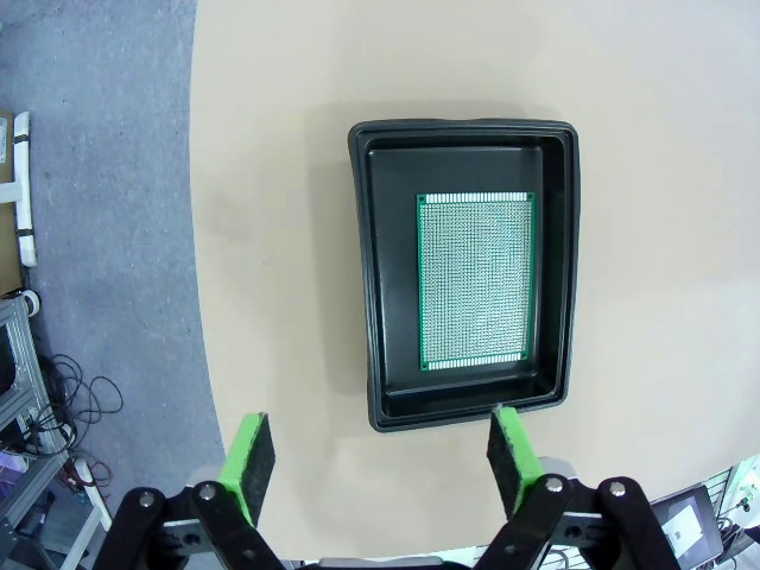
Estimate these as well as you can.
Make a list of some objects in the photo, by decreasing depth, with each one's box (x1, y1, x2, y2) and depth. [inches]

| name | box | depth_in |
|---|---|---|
| white tube | [75, 457, 112, 532] | 48.2 |
| black cable | [4, 354, 125, 457] | 45.5 |
| white tube | [13, 112, 37, 267] | 39.4 |
| green perforated circuit board | [417, 192, 536, 370] | 10.9 |
| black plastic tray | [348, 119, 580, 431] | 10.0 |

